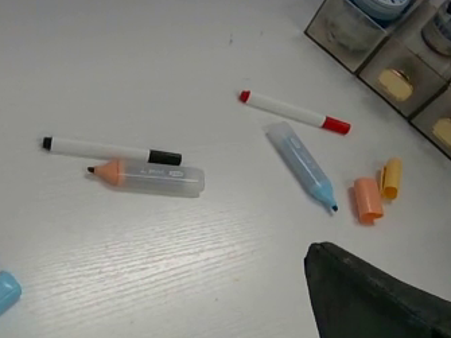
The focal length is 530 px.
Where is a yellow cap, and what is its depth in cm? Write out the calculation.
Position in the image: (391, 177)
Edge pixels: (387, 198), (394, 158)
Span in pixels = sqrt((394 - 387)^2 + (198 - 158)^2) = 41 px
Actual span: about 4.2 cm
Depth = focal length * actual span / span in pixels = 530 * 4.2 / 41 = 54.3 cm
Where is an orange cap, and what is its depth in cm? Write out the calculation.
Position in the image: (368, 194)
Edge pixels: (364, 179), (372, 224)
Span in pixels = sqrt((372 - 364)^2 + (224 - 179)^2) = 46 px
Actual span: about 4.4 cm
Depth = focal length * actual span / span in pixels = 530 * 4.4 / 46 = 50.7 cm
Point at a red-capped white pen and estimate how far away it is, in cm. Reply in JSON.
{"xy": [251, 98], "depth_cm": 53.5}
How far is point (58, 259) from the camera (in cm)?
40.8
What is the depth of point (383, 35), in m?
0.551
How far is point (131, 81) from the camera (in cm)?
50.8
